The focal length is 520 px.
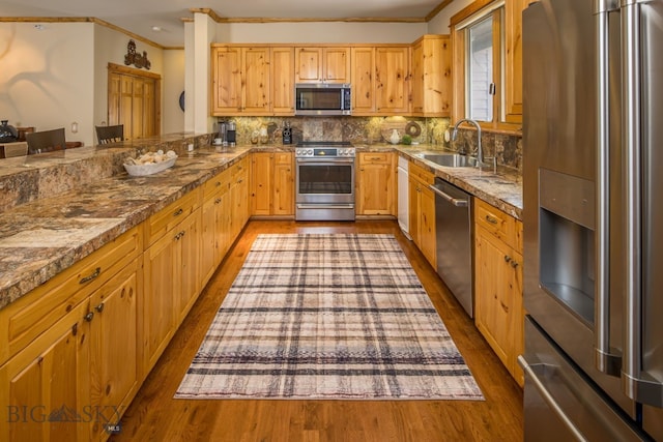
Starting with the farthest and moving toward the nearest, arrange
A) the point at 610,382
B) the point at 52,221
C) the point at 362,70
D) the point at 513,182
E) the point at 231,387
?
the point at 362,70 > the point at 513,182 > the point at 231,387 > the point at 52,221 > the point at 610,382

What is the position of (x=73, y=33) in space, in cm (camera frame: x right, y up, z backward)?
(-347, 252, -693)

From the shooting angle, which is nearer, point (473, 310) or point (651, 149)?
point (651, 149)

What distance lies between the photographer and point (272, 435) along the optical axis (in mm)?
1991

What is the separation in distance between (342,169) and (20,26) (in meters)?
4.86

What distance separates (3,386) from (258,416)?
1168 millimetres

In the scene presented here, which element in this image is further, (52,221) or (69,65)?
(69,65)

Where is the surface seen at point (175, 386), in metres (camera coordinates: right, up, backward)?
(-0.72, -0.76, -2.37)

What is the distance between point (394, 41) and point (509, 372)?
5.25 metres

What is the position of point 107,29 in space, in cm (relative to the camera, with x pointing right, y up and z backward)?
(-316, 270, -729)

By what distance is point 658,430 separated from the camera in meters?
0.89

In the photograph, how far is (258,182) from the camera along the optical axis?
6359 mm

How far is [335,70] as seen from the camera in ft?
21.2

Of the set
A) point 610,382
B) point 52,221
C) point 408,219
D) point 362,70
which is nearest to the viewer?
point 610,382

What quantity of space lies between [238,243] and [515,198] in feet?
11.1

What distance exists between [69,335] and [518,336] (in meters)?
1.75

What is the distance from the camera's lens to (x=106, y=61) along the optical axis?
736 centimetres

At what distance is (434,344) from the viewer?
284cm

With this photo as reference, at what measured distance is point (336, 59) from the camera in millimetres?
6445

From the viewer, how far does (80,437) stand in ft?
5.13

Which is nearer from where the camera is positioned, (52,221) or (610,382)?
(610,382)

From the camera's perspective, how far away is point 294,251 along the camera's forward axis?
4.95 metres

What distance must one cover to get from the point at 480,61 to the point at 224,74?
126 inches
